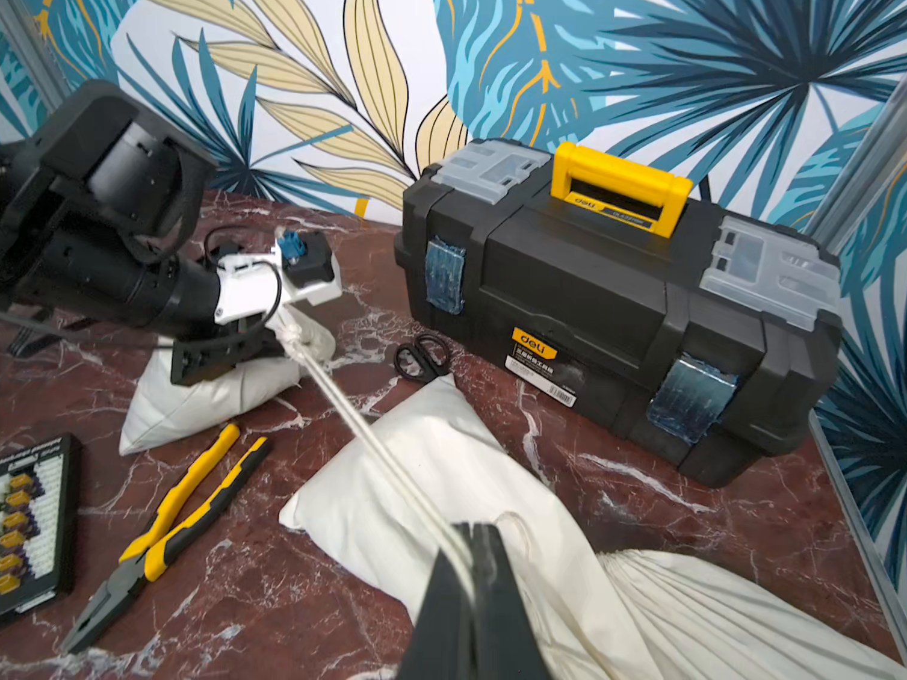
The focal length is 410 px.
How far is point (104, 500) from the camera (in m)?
0.368
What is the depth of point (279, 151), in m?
0.679
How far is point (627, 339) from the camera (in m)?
0.358
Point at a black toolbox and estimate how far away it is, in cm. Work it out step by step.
Location: (678, 335)
Endpoints: (406, 191), (822, 393)
Size in pixels = sqrt((822 - 406)^2 + (393 - 191)^2) = 462 px
True size ≈ 39.3 cm
Depth = focal length * true size / size in pixels = 410 * 39.3 / 462 = 34.9 cm
